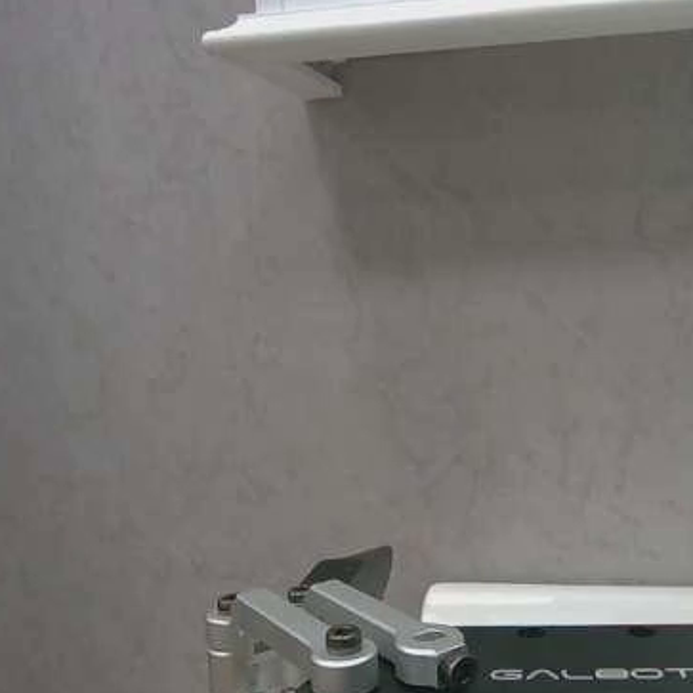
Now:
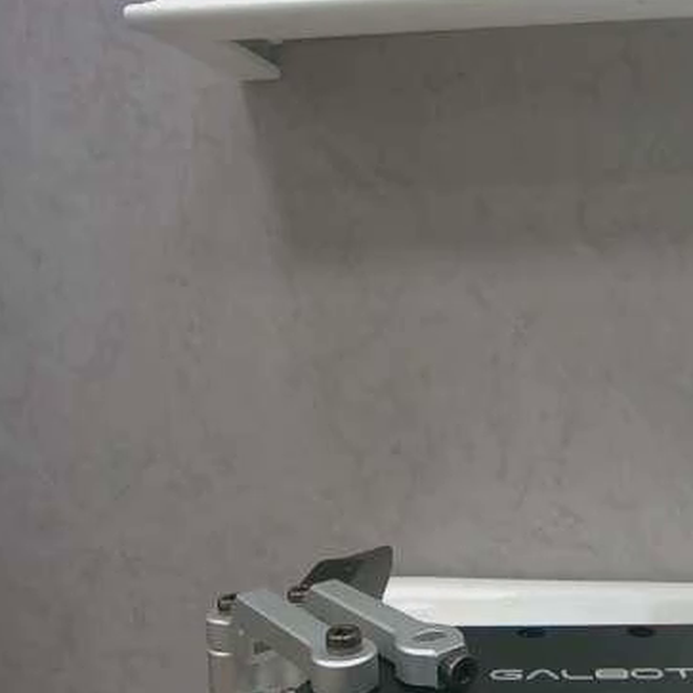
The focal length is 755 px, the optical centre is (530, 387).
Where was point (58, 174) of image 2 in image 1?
[130, 194]
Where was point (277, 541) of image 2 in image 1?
[341, 548]
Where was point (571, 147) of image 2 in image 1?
[629, 157]
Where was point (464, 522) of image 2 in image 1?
[525, 528]
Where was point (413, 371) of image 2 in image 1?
[474, 380]
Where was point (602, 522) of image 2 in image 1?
[662, 528]
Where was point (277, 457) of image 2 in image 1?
[341, 465]
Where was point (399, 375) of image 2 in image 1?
[461, 384]
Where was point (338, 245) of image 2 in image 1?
[400, 257]
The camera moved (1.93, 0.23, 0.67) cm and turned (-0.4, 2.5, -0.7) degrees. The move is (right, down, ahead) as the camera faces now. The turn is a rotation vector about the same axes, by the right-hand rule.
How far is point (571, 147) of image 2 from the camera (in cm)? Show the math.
In image 1: (629, 157)
Lens distortion: small
Corrected for the turn = (629, 157) rotated by (0.4, -2.5, 0.7) degrees = (599, 153)
Parallax in x = 599 - 571 = 28 px
Pixels from centre = 599 - 530 = 69 px
Depth = (focal length * move right - pixels from centre * move ahead) / parallax = (755 * 1.93 - 69 * 0.67) / 28 = (1457.15 - 46.23) / 28 = 1410.92 / 28 = 50.4 cm
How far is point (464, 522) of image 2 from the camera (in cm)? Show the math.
In image 1: (525, 528)
Lens distortion: small
Corrected for the turn = (525, 528) rotated by (0.4, -2.5, 0.7) degrees = (490, 522)
Parallax in x = 490 - 464 = 26 px
Pixels from centre = 490 - 530 = -40 px
Depth = (focal length * move right - pixels from centre * move ahead) / parallax = (755 * 1.93 - (-40) * 0.67) / 26 = (1457.15 - (-26.8)) / 26 = 1483.95 / 26 = 57.1 cm
